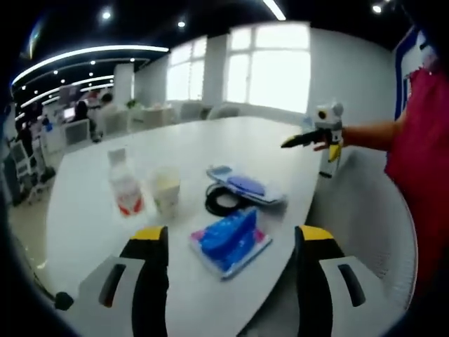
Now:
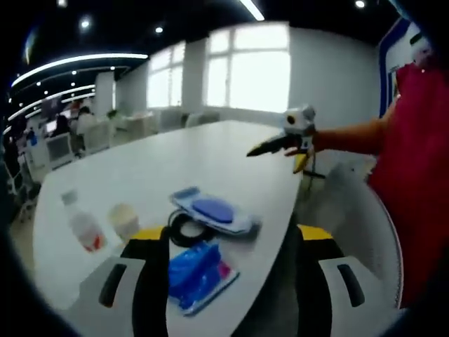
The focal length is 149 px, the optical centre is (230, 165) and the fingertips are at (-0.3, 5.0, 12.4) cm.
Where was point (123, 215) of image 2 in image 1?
[165, 183]
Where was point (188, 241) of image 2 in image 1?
[224, 211]
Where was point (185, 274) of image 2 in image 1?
[223, 239]
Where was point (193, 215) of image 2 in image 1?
[230, 187]
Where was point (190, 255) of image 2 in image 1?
[227, 223]
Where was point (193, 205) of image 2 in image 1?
[229, 180]
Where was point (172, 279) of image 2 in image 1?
[212, 243]
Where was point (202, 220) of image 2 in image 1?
[239, 191]
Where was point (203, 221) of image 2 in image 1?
[239, 192]
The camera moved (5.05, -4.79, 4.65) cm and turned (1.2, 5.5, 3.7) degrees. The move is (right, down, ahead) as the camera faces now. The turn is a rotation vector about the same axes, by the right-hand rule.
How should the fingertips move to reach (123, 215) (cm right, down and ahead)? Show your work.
In image 1: (165, 183)
Lens distortion: too large to triangulate
Depth by eye ≈ 22.5 cm
Right of the camera ≈ -21.1 cm
Down from the camera ≈ 9.9 cm
Offset = (right, down, depth) - fingertips = (-21.1, 9.9, 22.5) - (-0.3, 5.0, 12.4) = (-20.8, 4.9, 10.1) cm
Between the fingers? no
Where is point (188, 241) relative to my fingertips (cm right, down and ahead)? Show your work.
In image 1: (224, 211)
Lens distortion: too large to triangulate
Depth by eye ≈ 27.2 cm
Right of the camera ≈ -8.7 cm
Down from the camera ≈ 16.0 cm
Offset = (right, down, depth) - fingertips = (-8.7, 16.0, 27.2) - (-0.3, 5.0, 12.4) = (-8.4, 11.0, 14.8) cm
Between the fingers? no
